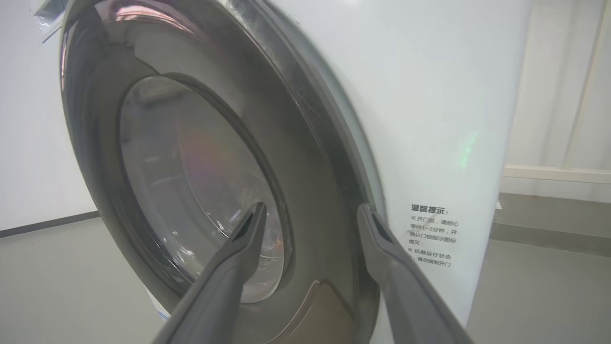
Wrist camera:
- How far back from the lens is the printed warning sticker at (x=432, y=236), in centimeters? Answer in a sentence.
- Relative to the camera, the printed warning sticker at (x=432, y=236) sits at a depth of 15.3 centimeters.
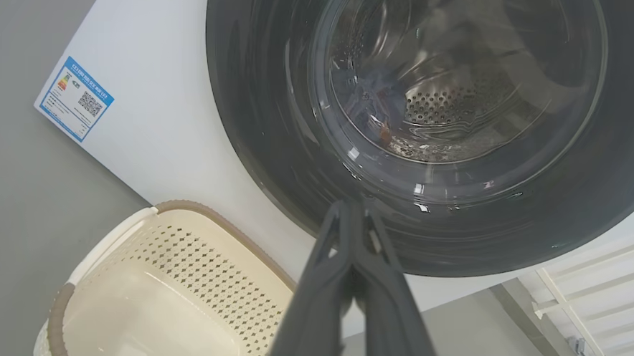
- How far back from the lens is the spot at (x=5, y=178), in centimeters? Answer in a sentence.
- Relative to the camera, the spot at (x=5, y=178) sits at a depth of 43.9 centimeters.
